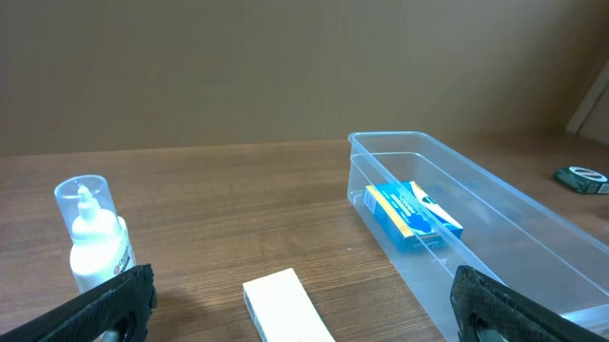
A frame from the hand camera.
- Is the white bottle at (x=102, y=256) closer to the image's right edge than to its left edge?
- No.
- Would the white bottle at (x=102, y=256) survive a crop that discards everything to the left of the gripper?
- No.
